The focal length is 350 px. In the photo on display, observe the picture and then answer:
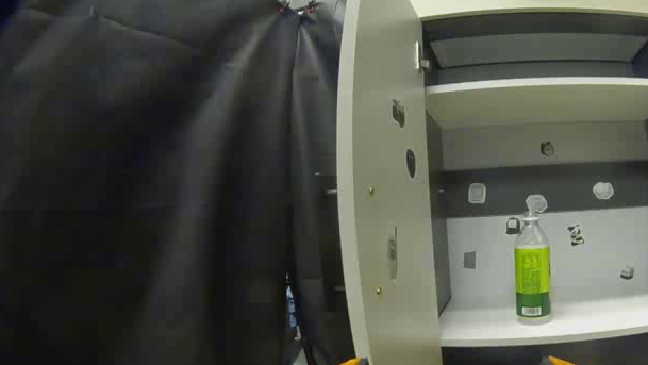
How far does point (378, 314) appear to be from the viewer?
0.880 ft

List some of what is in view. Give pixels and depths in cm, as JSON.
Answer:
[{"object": "bottle", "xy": [532, 271], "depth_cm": 44.2}, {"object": "lone white-and-grey wooden cabinet", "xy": [557, 98], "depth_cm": 47.8}]

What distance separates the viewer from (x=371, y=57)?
32.3 cm

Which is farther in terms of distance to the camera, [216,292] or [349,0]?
[216,292]

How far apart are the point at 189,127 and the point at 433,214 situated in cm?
55.4

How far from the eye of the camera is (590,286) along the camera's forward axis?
52.5 cm

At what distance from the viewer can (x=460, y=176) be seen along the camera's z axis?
2.262 ft

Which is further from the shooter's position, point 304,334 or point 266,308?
point 304,334

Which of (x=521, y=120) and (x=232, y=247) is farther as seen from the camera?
(x=232, y=247)

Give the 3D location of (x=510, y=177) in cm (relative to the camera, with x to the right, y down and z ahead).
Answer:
(38.8, -1.9, 63.9)

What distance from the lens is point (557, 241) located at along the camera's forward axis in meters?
0.575

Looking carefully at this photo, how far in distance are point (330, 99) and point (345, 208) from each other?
795 millimetres

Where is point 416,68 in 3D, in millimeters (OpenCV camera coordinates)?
(128, -200, 483)

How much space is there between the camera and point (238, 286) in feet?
2.432

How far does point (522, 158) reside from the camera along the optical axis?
2.072ft

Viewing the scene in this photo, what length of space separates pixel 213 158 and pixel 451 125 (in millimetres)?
534

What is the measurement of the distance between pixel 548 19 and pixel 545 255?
489 millimetres

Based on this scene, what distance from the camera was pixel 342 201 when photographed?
267 mm
